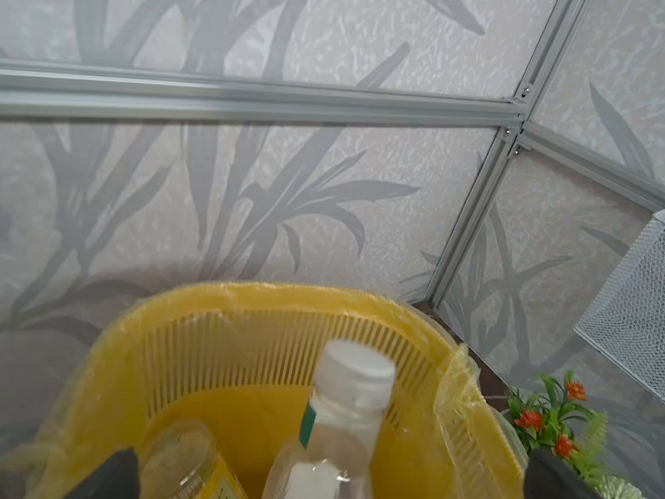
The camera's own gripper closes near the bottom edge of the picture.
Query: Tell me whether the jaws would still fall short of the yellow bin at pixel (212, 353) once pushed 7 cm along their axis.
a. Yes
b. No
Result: a
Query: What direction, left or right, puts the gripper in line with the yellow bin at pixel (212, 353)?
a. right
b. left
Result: b
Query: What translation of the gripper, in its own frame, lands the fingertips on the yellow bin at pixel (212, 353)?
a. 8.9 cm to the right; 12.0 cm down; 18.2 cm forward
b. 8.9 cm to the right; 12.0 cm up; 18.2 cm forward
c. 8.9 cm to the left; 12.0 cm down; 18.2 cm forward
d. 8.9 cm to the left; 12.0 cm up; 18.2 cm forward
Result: c
